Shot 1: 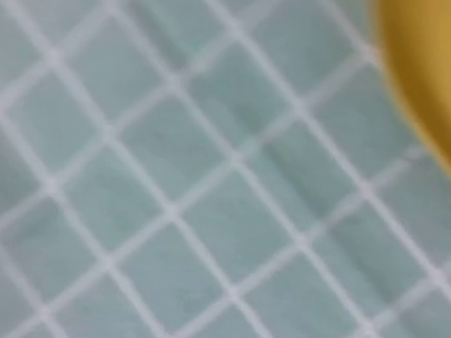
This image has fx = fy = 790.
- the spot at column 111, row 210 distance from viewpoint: 15.1 inches
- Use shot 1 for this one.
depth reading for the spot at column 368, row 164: 14.2 inches
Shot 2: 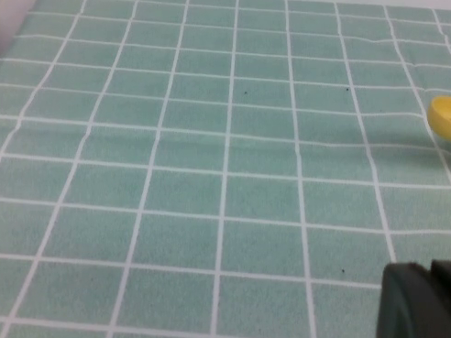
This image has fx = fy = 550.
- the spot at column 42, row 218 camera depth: 13.2 inches
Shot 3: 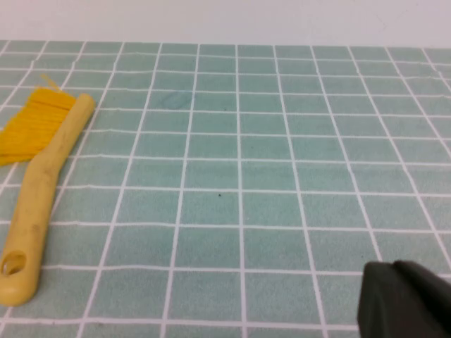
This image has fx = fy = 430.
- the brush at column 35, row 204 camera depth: 12.1 inches
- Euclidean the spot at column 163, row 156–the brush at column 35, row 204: 4.6 inches
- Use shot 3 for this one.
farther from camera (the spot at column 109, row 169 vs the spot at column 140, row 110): The spot at column 140, row 110
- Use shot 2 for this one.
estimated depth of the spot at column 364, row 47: 20.8 inches
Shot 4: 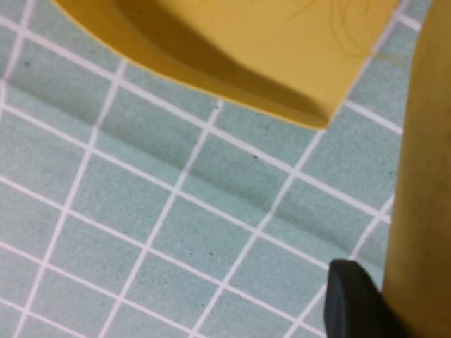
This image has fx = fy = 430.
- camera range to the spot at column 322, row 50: 7.4 inches
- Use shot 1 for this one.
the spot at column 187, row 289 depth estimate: 14.7 inches
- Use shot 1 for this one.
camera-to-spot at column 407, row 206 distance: 14.0 inches
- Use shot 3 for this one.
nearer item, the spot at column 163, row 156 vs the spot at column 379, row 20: The spot at column 163, row 156
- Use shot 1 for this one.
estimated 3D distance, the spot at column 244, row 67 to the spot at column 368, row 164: 2.9 inches
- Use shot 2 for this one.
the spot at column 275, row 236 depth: 13.2 inches
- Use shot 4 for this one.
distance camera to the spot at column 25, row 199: 9.3 inches
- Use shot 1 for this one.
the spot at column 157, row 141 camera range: 15.1 inches
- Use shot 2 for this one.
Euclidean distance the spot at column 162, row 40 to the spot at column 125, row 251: 10.2 inches
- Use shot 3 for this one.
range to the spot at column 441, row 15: 20.8 inches
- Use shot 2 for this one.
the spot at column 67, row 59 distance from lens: 18.8 inches
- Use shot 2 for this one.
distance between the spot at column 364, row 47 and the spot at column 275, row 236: 10.5 inches
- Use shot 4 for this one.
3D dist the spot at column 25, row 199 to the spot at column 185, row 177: 3.6 inches
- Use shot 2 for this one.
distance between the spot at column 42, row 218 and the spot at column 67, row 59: 7.6 inches
